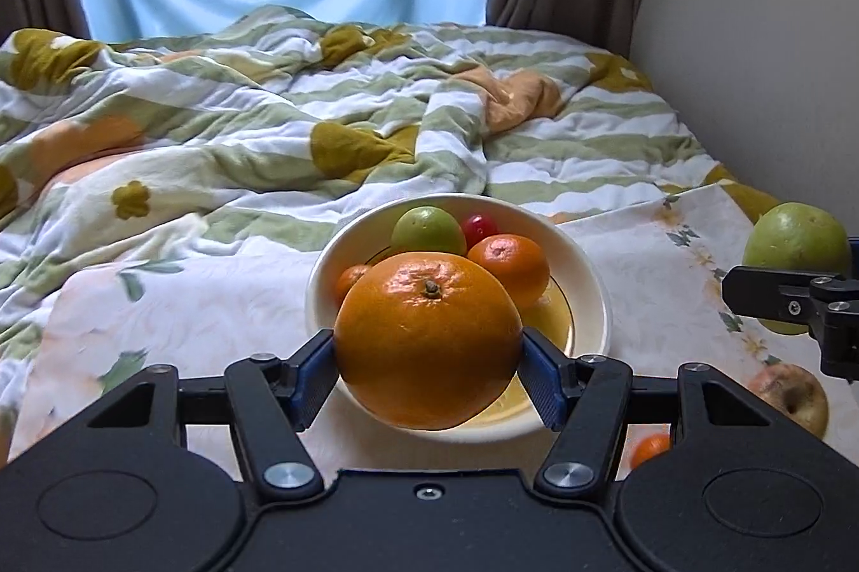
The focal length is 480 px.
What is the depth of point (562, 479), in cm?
6.0
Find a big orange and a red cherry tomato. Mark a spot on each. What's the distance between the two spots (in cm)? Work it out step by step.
Big orange: at (426, 333), depth ≈ 11.8 cm
Red cherry tomato: at (479, 227), depth ≈ 33.7 cm
Difference in the image plane ≈ 4.6 cm
Depth difference = 33.7 - 11.8 = 21.9 cm
Straight-line distance = sqrt(difference in the image plane^2 + depth difference^2) = sqrt(4.6^2 + 21.9^2) = 22.4 cm
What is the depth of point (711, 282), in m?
0.35
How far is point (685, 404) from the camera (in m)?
0.08
